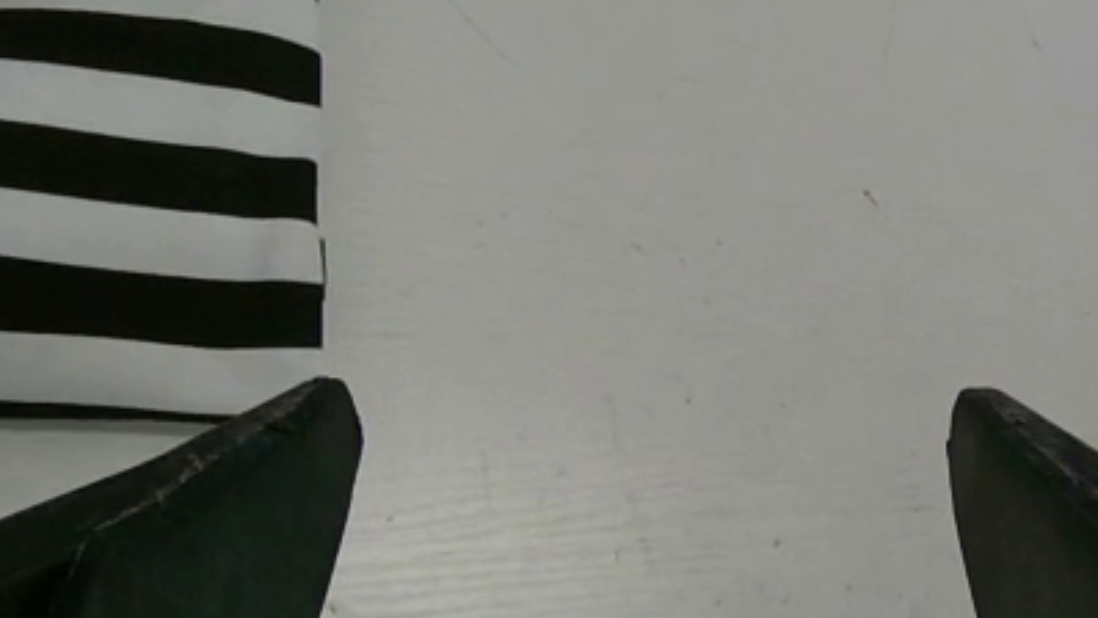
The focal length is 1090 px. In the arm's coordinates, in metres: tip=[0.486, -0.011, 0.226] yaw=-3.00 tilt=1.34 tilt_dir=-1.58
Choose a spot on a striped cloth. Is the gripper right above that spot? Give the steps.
Striped cloth: at (73, 59)
Going straight down, the gripper lands at: (297, 596)
Offset right in the picture ≈ -0.090 m
Offset up in the picture ≈ 0.137 m
Picture right, in the arm's axes = (cos(yaw), sin(yaw)) = (cos(-3.00), sin(-3.00)) = (-0.990, -0.141)
Picture up, in the arm's axes = (-sin(yaw), cos(yaw)) = (0.141, -0.990)
Move = offset right * picture right + offset up * picture up = -0.090 * (-0.990, -0.141) + 0.137 * (0.141, -0.990) = (0.108, -0.123) m
New position = tip + move = (0.486, -0.011) + (0.108, -0.123) = (0.594, -0.134) m
Length of the move = sqrt(0.108^2 + (-0.123)^2) = 0.164 m
Lined up (within 0.02 m)? 0.164 >= 0.02, so no
